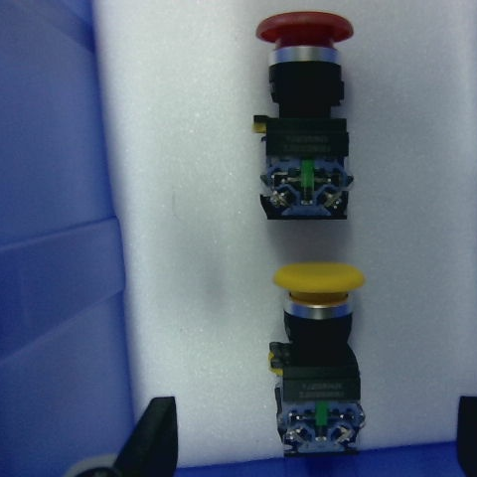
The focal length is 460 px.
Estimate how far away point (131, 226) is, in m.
0.209
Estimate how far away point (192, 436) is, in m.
0.220
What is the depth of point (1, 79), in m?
0.133
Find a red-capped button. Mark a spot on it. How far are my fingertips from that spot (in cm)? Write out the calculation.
Where the fingertips would meet: pixel (321, 405), depth ≈ 16.0 cm
Red-capped button: pixel (315, 29), depth ≈ 17.2 cm
Ahead = object depth - fingertip depth = 17.2 - 16.0 = 1.2 cm
Right of the fingertips ≈ -0.1 cm
Down from the fingertips ≈ -13.6 cm
Total distance = sqrt(ahead^2 + right^2 + down^2) = sqrt(1.2^2 + (-0.1)^2 + (-13.6)^2) = 13.7 cm
